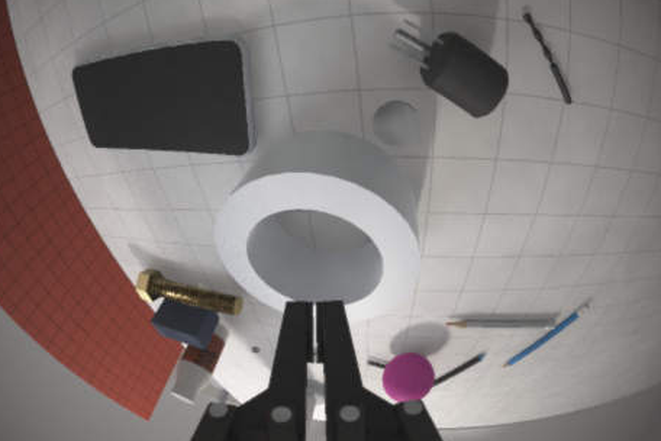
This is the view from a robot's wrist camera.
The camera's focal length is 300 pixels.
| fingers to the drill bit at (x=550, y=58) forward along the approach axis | 0.030 m |
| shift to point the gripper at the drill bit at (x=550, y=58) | right: 0.118 m; up: 0.114 m |
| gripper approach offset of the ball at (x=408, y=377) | 0.094 m |
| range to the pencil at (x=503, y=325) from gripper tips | 0.220 m |
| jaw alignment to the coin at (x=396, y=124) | right: 0.043 m; up: 0.070 m |
